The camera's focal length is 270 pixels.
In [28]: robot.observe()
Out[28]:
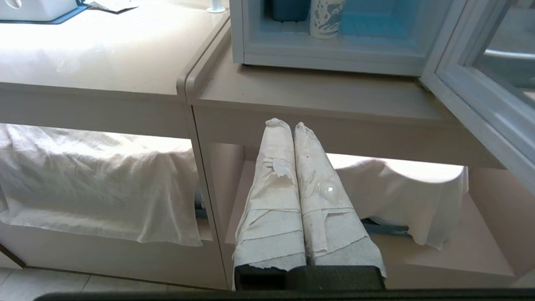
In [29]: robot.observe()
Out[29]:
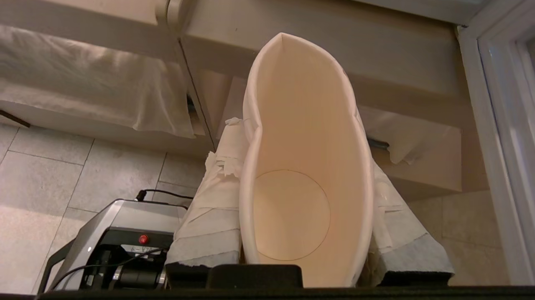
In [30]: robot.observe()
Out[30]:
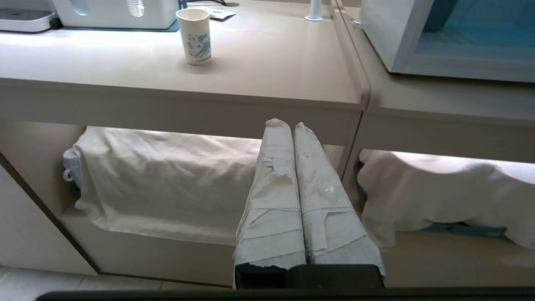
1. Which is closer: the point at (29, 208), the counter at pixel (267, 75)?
the counter at pixel (267, 75)
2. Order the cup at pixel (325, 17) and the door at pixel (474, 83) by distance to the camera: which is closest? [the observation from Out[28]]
the door
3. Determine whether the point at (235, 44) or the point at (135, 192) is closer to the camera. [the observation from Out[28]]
the point at (235, 44)
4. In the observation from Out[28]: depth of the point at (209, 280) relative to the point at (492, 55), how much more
61.1 centimetres
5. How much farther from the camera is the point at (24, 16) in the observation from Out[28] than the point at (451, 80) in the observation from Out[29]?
30.8 centimetres
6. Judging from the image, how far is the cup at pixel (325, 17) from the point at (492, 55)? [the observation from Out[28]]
25.6 centimetres
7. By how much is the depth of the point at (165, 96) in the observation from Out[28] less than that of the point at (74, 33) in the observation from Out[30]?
21.5 centimetres
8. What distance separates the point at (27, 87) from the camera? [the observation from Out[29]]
80.8 centimetres
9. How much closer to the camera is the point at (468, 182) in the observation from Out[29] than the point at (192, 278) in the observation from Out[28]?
13.3 centimetres
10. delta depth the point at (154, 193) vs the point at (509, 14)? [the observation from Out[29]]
84.7 centimetres
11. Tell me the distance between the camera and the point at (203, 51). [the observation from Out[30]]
53.7 centimetres
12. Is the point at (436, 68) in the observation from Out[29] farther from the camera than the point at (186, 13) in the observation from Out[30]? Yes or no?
no
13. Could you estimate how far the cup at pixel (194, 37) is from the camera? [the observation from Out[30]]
50.8 centimetres
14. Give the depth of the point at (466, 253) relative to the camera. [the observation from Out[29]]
122.9 centimetres
